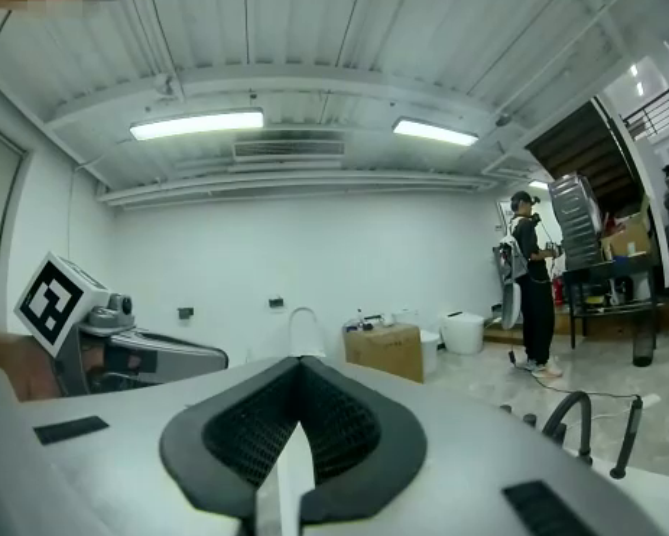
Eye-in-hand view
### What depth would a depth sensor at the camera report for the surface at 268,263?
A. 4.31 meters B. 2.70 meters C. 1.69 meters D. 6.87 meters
B

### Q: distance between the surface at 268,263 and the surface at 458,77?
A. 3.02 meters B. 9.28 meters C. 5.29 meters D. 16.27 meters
A

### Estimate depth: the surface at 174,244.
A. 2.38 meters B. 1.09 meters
A

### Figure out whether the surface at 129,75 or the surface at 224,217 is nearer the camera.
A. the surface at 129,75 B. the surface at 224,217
A

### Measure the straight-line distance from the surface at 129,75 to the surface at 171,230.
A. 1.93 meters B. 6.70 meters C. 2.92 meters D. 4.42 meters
A

